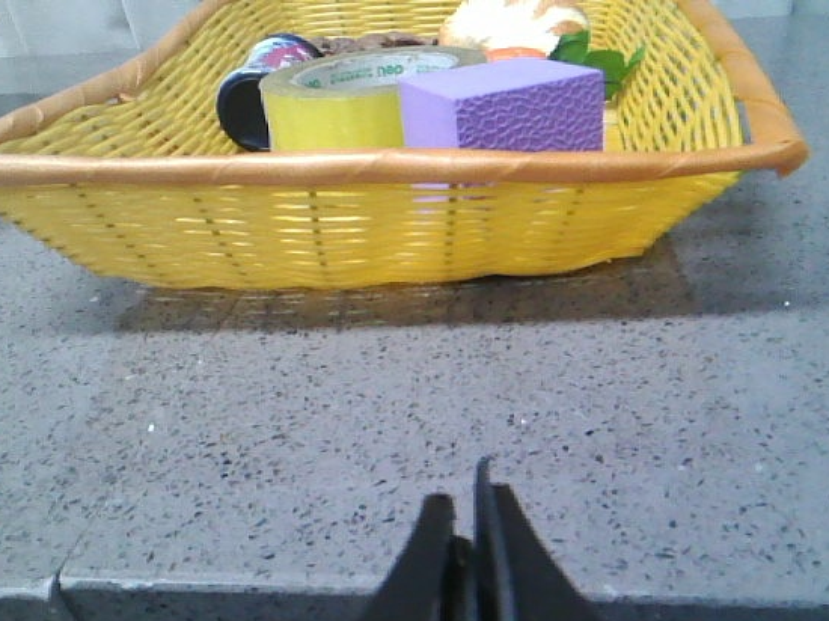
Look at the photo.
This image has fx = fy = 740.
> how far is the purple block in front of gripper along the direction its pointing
~175 mm.
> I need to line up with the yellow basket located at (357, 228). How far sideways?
Left: 39 mm.
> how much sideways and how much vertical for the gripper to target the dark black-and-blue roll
Left: 122 mm, then up: 47 mm.
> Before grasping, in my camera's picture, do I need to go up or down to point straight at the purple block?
Up.
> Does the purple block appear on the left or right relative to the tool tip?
Right.
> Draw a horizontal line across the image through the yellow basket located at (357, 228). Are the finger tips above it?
No.
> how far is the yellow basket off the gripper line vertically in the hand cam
Up: 17 mm.
